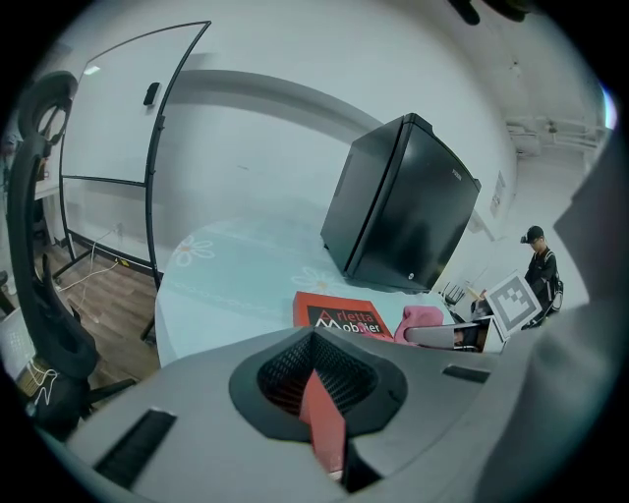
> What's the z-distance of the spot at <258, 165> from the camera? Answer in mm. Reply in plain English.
From where the picture was taken, the spot at <258, 165> is about 767 millimeters away.
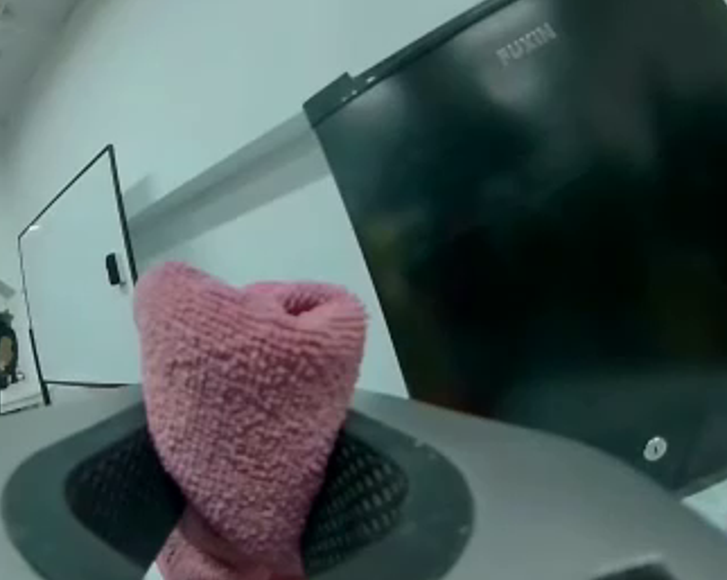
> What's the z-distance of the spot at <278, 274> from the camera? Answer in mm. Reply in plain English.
From where the picture was taken, the spot at <278, 274> is about 1117 millimeters away.
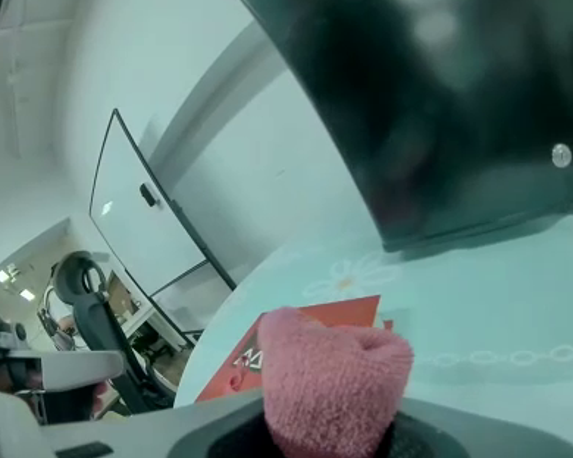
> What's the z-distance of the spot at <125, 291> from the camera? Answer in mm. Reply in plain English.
From where the picture was taken, the spot at <125, 291> is about 2490 millimeters away.
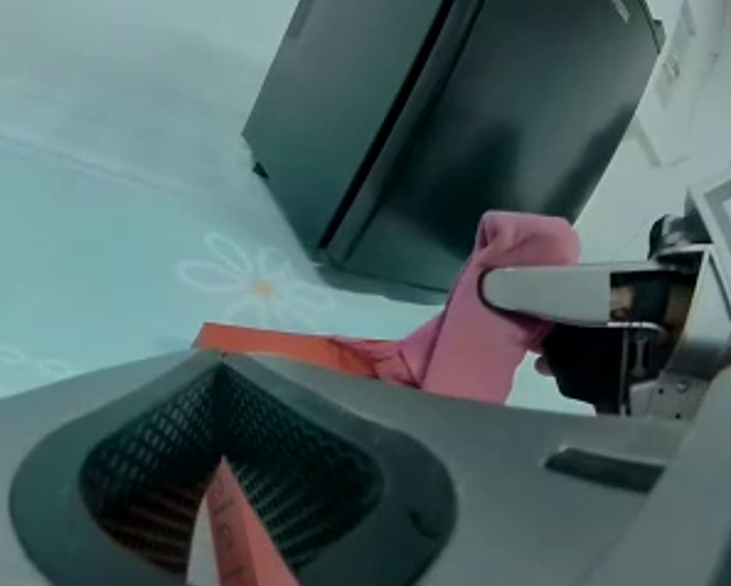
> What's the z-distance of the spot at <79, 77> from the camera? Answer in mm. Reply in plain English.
From where the picture was taken, the spot at <79, 77> is about 537 millimeters away.
